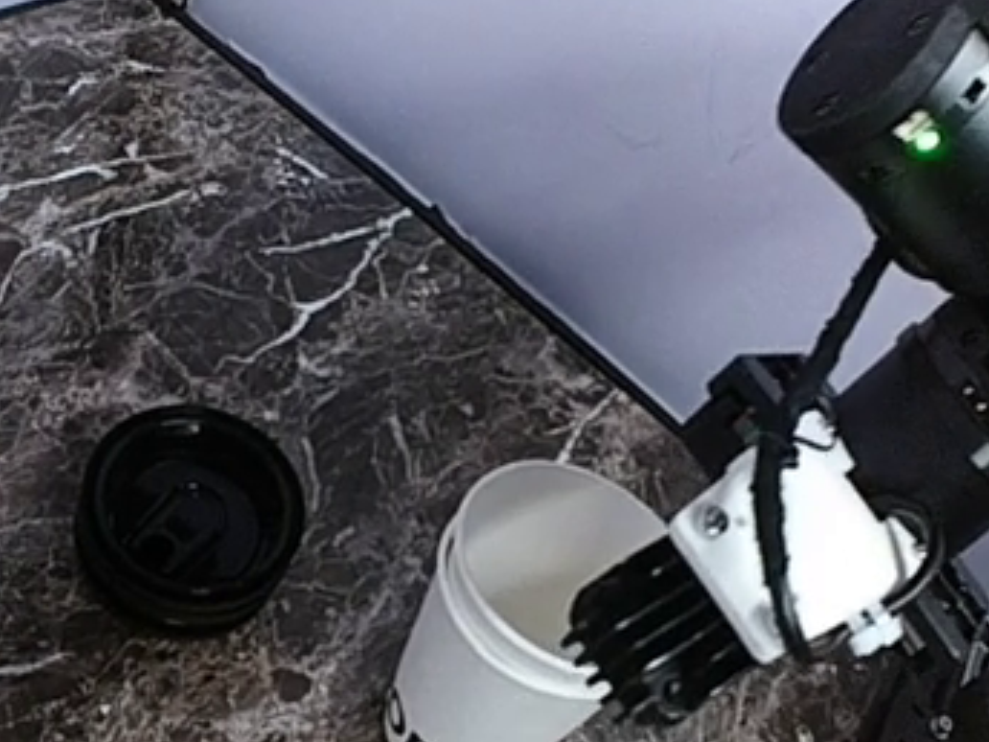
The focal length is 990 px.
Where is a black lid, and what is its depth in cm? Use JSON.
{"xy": [194, 498], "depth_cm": 39.1}
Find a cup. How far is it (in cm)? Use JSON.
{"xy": [487, 694], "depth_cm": 31.6}
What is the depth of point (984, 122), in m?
0.180
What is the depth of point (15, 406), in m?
0.420
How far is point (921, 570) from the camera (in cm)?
22.3
